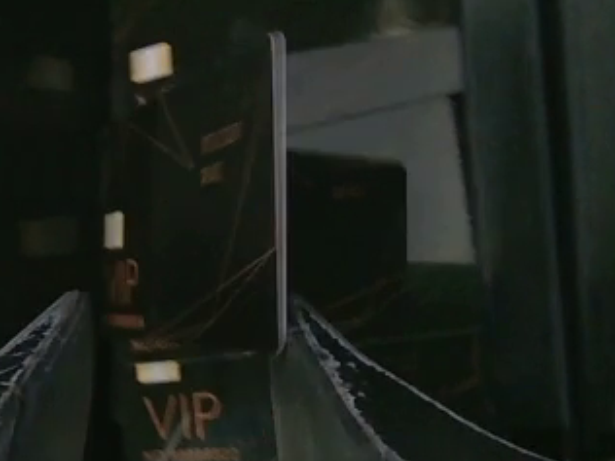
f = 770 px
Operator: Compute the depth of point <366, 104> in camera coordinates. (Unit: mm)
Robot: Roughly 173 mm.
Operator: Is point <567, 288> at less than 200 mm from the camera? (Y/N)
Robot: Y.
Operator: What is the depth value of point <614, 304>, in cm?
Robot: Roughly 9.4 cm.
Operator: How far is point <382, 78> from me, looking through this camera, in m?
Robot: Roughly 0.172 m.
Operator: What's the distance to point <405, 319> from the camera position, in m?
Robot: Roughly 0.167 m.
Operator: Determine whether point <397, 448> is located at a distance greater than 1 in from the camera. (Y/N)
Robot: Y.
